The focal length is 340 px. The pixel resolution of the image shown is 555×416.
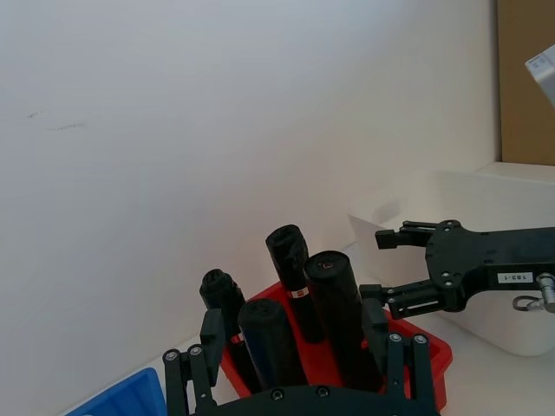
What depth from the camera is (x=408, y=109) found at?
2.229 feet

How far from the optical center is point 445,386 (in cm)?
35.1

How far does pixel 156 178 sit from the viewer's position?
18.60 inches

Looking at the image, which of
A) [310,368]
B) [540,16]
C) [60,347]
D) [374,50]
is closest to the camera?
[310,368]

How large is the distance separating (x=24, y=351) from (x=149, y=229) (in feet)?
0.700

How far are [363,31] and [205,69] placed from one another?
0.301m

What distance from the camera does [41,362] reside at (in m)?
0.442

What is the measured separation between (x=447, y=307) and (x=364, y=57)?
0.492 meters

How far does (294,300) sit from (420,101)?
0.503 metres

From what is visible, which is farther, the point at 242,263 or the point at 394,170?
the point at 394,170

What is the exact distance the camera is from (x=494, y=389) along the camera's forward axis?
333 millimetres

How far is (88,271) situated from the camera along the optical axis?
17.76 inches

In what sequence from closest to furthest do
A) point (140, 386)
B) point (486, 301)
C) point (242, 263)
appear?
point (486, 301) < point (140, 386) < point (242, 263)

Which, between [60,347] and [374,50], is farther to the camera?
[374,50]

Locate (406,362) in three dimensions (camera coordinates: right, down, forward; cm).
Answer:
(5.7, 7.1, 15.1)

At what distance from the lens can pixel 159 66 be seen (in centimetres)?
45.0

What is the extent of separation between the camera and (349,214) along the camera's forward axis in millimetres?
522

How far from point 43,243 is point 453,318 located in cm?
51.2

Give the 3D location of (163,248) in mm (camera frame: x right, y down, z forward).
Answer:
(-167, 65, 494)

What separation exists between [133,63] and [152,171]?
140mm

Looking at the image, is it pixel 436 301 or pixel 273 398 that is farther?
pixel 436 301

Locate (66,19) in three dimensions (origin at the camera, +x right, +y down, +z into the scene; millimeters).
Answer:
(-248, -215, 395)

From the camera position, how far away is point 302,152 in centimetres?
57.9
